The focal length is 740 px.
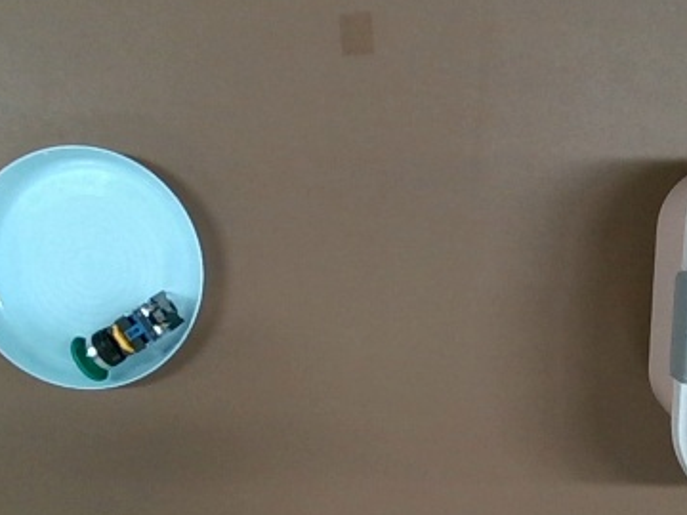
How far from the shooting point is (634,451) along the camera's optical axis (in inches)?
22.41

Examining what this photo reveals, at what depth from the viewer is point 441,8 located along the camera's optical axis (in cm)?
55.5

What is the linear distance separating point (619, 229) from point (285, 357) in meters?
0.28

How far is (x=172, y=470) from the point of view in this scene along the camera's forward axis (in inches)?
23.65

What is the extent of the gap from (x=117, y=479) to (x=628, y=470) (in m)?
0.42

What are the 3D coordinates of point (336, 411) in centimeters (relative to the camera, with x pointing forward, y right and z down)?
(58.6, -0.5, 12.3)

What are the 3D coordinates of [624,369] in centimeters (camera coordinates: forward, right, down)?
(56.5, 22.2, 8.8)

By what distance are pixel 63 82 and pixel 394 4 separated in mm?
254

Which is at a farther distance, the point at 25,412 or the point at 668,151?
the point at 25,412

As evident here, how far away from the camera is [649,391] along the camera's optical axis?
1.851ft

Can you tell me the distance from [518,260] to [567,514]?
21.3 centimetres

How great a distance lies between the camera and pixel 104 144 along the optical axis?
0.58 meters

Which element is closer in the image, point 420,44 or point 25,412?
point 420,44

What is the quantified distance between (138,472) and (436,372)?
25.7 cm

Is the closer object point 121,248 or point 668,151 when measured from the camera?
point 668,151

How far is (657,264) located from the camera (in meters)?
0.52

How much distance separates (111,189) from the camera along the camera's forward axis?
0.58 meters

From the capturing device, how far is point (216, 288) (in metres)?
0.58

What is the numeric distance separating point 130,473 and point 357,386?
201 millimetres

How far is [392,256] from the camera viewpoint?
57.2cm

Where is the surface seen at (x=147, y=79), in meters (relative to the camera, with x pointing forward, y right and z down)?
(0.577, -0.145, -0.132)
